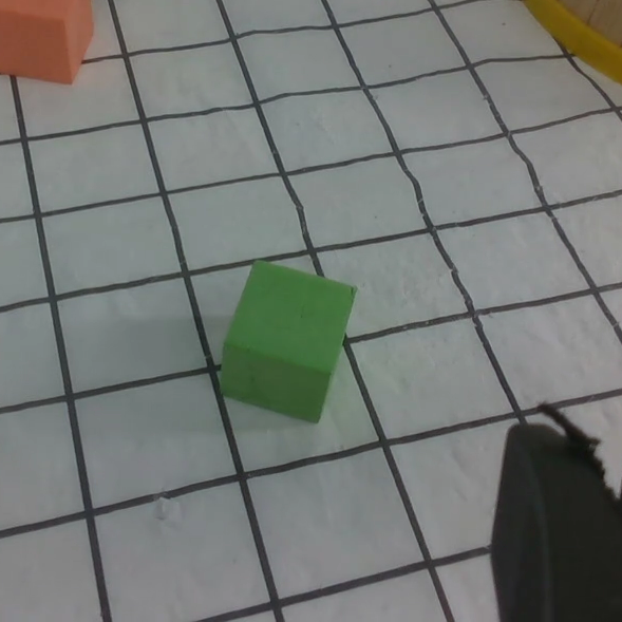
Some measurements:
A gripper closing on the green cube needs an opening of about three centimetres.
